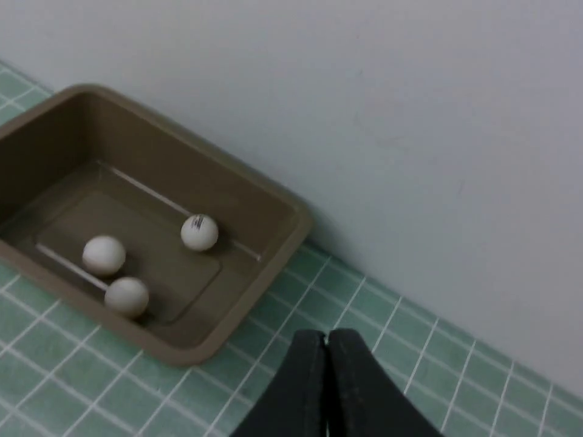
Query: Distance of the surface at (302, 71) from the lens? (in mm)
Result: Approx. 466mm.
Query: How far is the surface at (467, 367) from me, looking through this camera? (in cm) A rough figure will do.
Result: Approx. 54cm.
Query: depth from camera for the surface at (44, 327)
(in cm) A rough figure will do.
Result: Approx. 48cm.
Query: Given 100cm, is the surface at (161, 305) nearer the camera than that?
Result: Yes.
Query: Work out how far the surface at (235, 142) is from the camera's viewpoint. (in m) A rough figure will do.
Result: Approx. 0.57m.
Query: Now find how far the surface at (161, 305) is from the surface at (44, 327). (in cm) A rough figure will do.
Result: Approx. 10cm.
